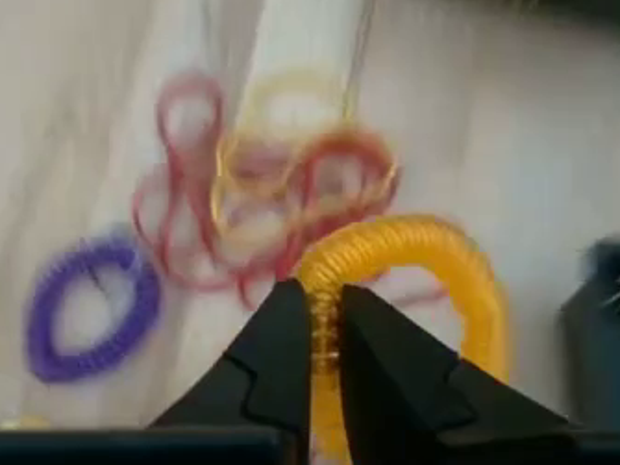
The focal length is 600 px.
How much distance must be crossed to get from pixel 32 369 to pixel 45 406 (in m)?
0.014

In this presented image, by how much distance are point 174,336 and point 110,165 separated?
0.072 metres

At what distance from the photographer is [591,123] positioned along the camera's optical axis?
0.832ft

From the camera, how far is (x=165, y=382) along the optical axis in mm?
213

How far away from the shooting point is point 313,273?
0.346 ft

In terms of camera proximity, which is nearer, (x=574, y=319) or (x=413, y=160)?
(x=574, y=319)

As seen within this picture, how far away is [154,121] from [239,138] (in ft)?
0.117

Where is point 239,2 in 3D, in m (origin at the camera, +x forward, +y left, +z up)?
(0.256, 0.031, 0.101)

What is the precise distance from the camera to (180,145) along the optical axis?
0.236 meters

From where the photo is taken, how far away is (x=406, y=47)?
0.841 ft

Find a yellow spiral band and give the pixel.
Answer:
(415, 249)

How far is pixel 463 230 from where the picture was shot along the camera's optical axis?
0.237 metres

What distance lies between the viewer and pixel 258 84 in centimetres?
24.6

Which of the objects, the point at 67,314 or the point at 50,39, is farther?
the point at 50,39

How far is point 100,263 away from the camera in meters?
0.220

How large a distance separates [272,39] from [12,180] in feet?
0.400

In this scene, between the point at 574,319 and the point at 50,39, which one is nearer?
the point at 574,319

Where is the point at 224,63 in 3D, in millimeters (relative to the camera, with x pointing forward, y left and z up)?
(247, 36, 71)
